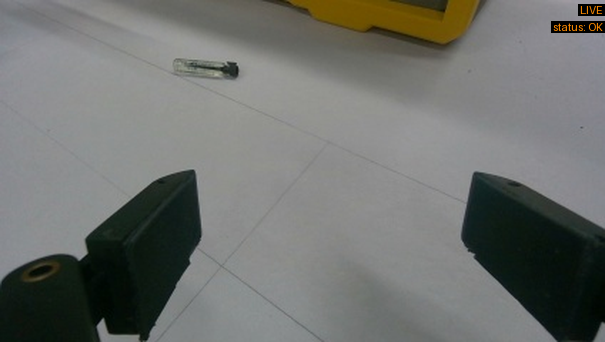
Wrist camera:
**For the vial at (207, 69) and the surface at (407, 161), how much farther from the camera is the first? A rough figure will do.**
The offset in depth of the vial at (207, 69) relative to the surface at (407, 161) is 6 centimetres.

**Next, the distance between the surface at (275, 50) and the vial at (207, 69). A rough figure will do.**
A straight line from the surface at (275, 50) to the vial at (207, 69) would be 6 centimetres long.

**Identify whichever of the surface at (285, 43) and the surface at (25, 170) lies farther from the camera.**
Comparing the surface at (25, 170) and the surface at (285, 43), the more distant object is the surface at (285, 43).

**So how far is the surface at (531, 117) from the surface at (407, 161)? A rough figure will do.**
The surface at (531, 117) and the surface at (407, 161) sit about 9 centimetres from each other.

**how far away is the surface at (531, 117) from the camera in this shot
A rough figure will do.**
The surface at (531, 117) is at a depth of 19 centimetres.

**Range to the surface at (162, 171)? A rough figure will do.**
From the lens, the surface at (162, 171) is about 18 centimetres away.

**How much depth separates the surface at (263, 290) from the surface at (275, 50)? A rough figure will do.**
Relative to the camera, the surface at (275, 50) is deeper than the surface at (263, 290) by 12 centimetres.

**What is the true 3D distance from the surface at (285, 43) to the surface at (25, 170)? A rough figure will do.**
The surface at (25, 170) lies at a distance from the surface at (285, 43) of about 20 centimetres.

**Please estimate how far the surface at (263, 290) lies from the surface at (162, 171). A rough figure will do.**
The vector from the surface at (263, 290) to the surface at (162, 171) has a length of 10 centimetres.

